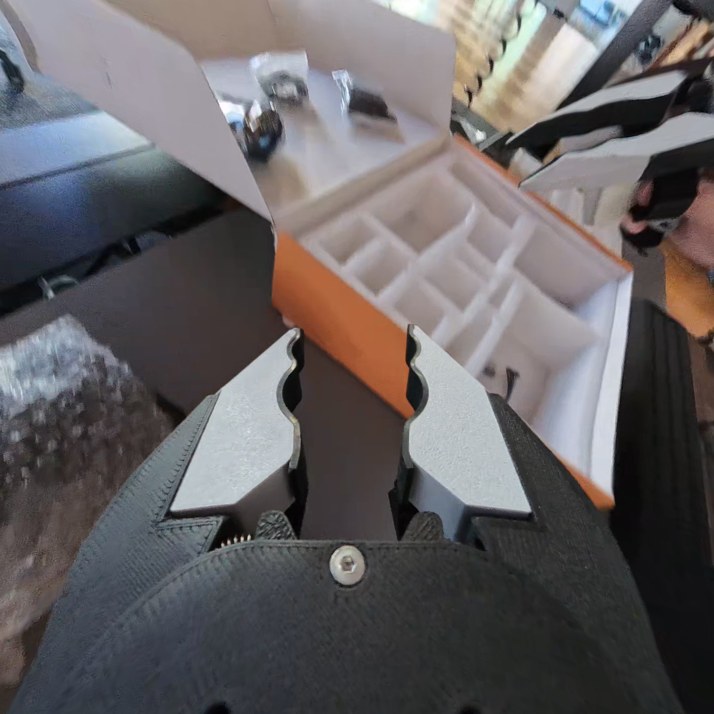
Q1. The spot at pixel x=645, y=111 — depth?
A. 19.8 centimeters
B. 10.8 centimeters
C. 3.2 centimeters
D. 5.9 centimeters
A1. A

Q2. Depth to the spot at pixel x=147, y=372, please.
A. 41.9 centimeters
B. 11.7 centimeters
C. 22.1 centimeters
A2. C

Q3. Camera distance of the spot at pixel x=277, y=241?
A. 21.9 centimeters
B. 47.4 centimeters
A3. A

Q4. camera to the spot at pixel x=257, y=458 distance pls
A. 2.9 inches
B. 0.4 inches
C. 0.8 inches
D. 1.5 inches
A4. A

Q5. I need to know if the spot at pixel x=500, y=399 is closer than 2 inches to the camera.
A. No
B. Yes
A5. A

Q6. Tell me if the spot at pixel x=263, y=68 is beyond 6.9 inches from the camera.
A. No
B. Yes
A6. B

